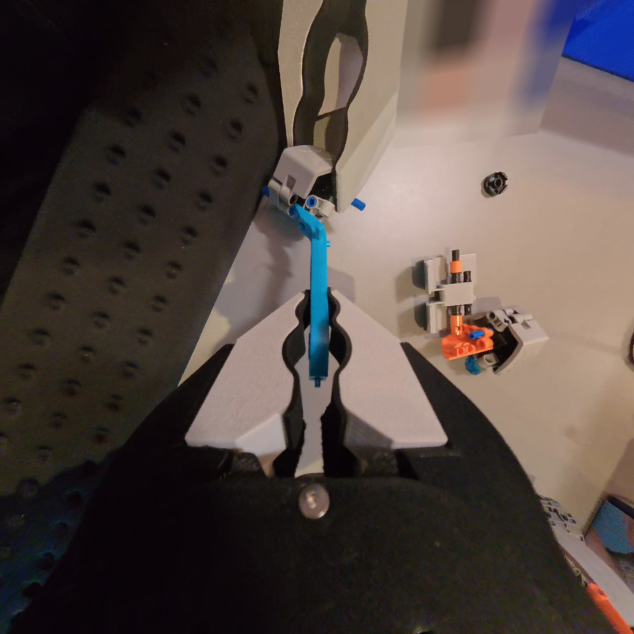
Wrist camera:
Camera-wise, the spot at (464, 382) or the spot at (262, 305), which is closer?
Answer: Pretty sure it's the spot at (262, 305).
What is the Euclidean distance between the spot at (251, 424) and the spot at (476, 372) in centimetres?
Answer: It's about 21cm.
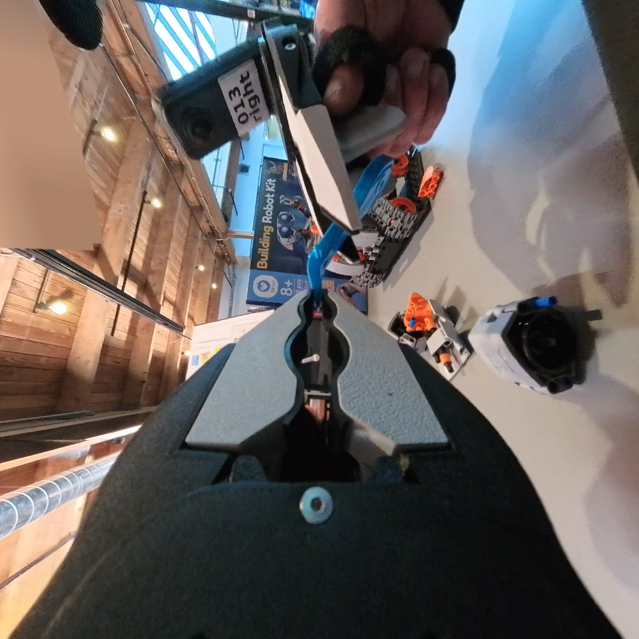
Camera-wise, the spot at (97, 53) or the spot at (205, 144), which is closer?
Answer: Pretty sure it's the spot at (205, 144).
What is the Euclidean distance between the spot at (253, 567) and the spot at (97, 53) in centimetres?
Answer: It's about 527cm.
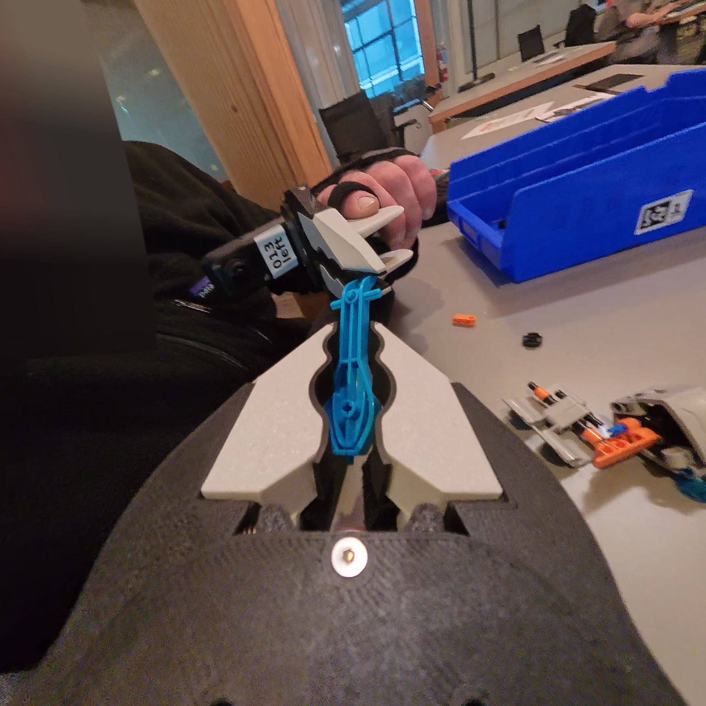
Camera-wise, the spot at (190, 55) or the spot at (140, 158), which is closer?
Answer: Pretty sure it's the spot at (140, 158).
What is the Euclidean distance between the spot at (299, 153) and the spot at (140, 158) in centimetres?
Answer: It's about 39cm.
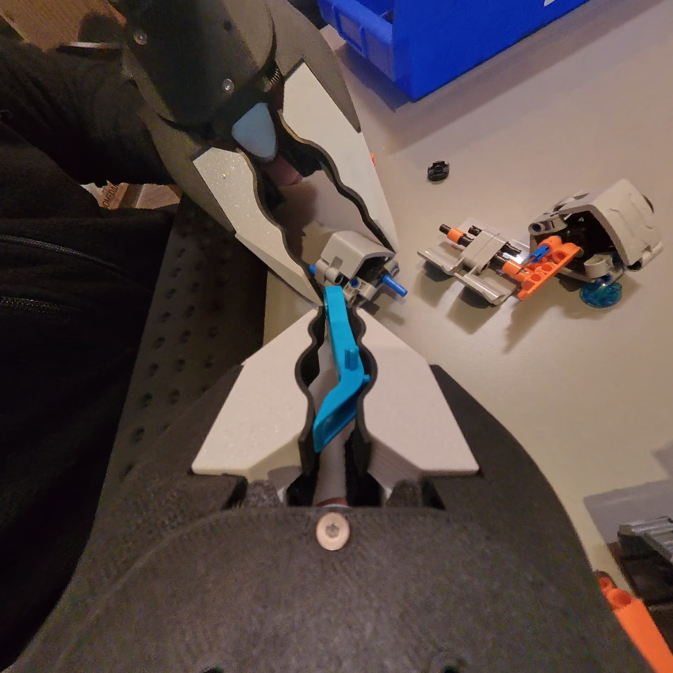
Camera-wise, the spot at (216, 53) or the spot at (40, 456), which is closer?
Answer: Pretty sure it's the spot at (216, 53).
What is the Euclidean distance between the spot at (344, 108) and the spot at (604, 329) in centimetres?
Answer: It's about 17cm.
